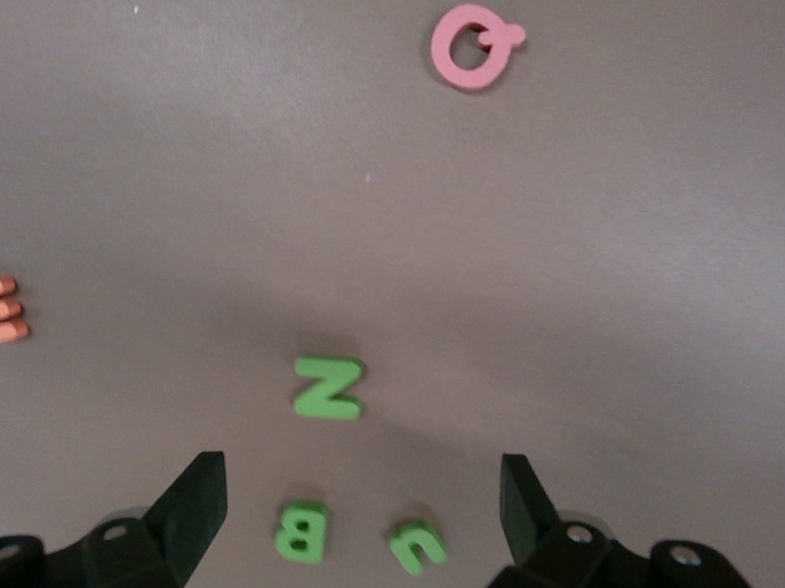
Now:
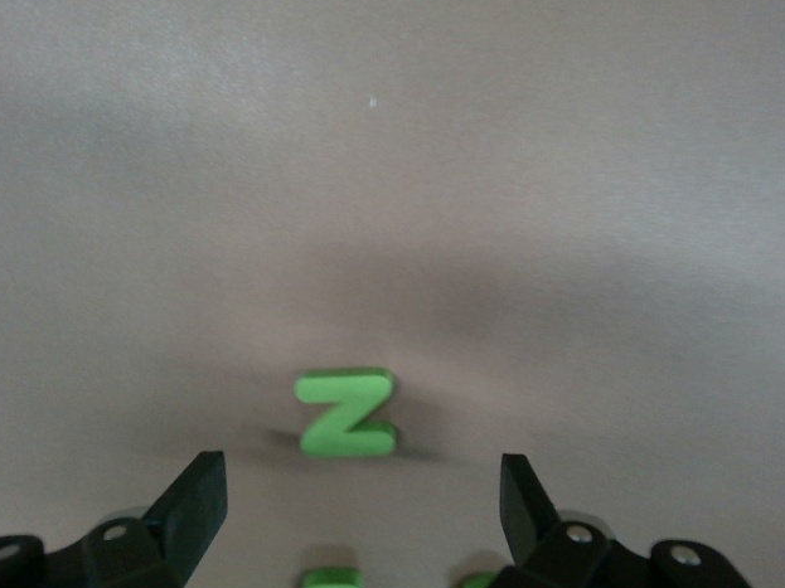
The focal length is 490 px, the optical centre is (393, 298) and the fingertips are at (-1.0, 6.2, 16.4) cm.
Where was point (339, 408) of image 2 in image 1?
[324, 382]
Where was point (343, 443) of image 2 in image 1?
[323, 408]
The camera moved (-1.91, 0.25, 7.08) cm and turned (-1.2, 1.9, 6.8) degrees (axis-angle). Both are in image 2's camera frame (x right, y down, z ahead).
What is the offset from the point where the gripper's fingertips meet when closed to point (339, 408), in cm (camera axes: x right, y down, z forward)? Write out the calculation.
In image 1: (324, 382)
Lens distortion: small
With the camera's turn undone = (324, 382) rotated by (1.2, -1.9, -6.8) degrees = (318, 380)
Disparity in y = 380 - 408 = -28 px
Pixels from centre = 380 - 298 = 82 px
Depth = (focal length * move down - pixels from centre * move ahead) / disparity = (490 * 0.25 - 82 * 7.08) / (-28) = (122.5 - 580.56) / (-28) = -458.06 / (-28) = 16.4 cm
Right of the camera = (x - centre x) * depth / focal length = (339 - 393) * 16.4 / 490 = -1.8 cm
Down from the camera = (y - centre y) * depth / focal length = (408 - 298) * 16.4 / 490 = 3.7 cm
From the fingertips = (right, down, depth) - fingertips = (-1.8, 3.7, 16.4) - (-1.0, 6.2, 16.4) = (-0.8, -2.5, 0.0) cm
Between the fingers? no
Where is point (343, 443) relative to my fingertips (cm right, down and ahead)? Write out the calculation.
In image 1: (323, 408)
Lens distortion: small
With the camera's turn undone = (323, 408) rotated by (1.2, -1.9, -6.8) degrees = (320, 406)
Disparity in y = 406 - 443 = -37 px
Pixels from centre = 406 - 298 = 108 px
Depth = (focal length * move down - pixels from centre * move ahead) / disparity = (490 * 0.25 - 108 * 7.08) / (-37) = (122.5 - 764.64) / (-37) = -642.14 / (-37) = 17.4 cm
Right of the camera = (x - centre x) * depth / focal length = (343 - 393) * 17.4 / 490 = -1.8 cm
Down from the camera = (y - centre y) * depth / focal length = (443 - 298) * 17.4 / 490 = 5.1 cm
From the fingertips = (right, down, depth) - fingertips = (-1.8, 5.1, 17.4) - (-1.0, 6.2, 16.4) = (-0.8, -1.1, 1.0) cm
Between the fingers? maybe
